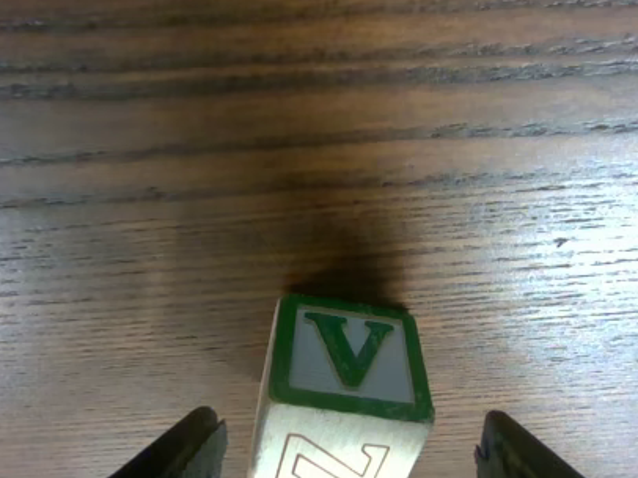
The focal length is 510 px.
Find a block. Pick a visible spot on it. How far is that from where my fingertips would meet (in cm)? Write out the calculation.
Where the fingertips would meet: pixel (346, 436), depth ≈ 9.5 cm
Block: pixel (343, 423), depth ≈ 8.8 cm
Ahead = object depth - fingertip depth = 8.8 - 9.5 = -0.7 cm
Right of the fingertips ≈ -0.1 cm
Down from the fingertips ≈ -0.5 cm
Total distance = √(ahead² + right² + down²) = √((-0.7)² + (-0.1)² + (-0.5)²) = 0.9 cm
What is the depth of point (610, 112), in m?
0.090
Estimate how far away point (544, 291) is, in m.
0.111
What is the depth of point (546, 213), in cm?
10.1
